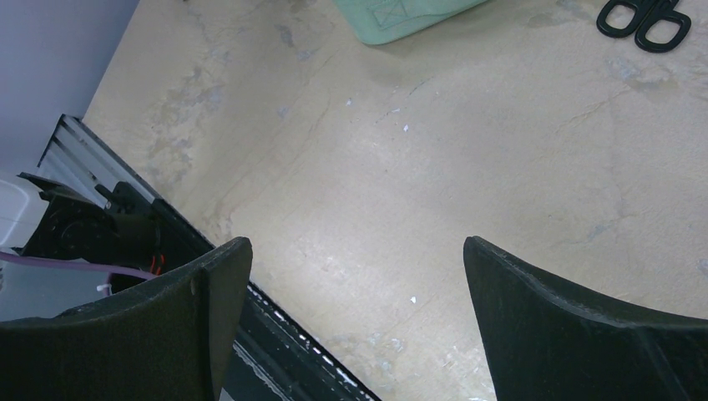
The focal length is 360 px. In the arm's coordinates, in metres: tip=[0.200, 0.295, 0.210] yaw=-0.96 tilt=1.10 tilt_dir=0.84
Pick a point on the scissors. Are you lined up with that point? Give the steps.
Scissors: pixel (640, 25)
Spot straight below the gripper: (446, 253)
Error right in the image ≈ 0.162 m
Error up in the image ≈ 0.179 m
Image right, in the arm's axes = (cos(yaw), sin(yaw)) = (cos(-0.96), sin(-0.96)) = (0.574, -0.819)
Image up, in the arm's axes = (-sin(yaw), cos(yaw)) = (0.819, 0.574)
Move = error right · image right + error up · image up = 0.162 · (0.574, -0.819) + 0.179 · (0.819, 0.574) = (0.240, -0.030) m
Target = tip + move = (0.200, 0.295) + (0.240, -0.030) = (0.440, 0.265) m
Length of the move = √(0.240² + (-0.030)²) = 0.242 m
Lined up (within 0.02 m)? 0.242 ≥ 0.02, so no
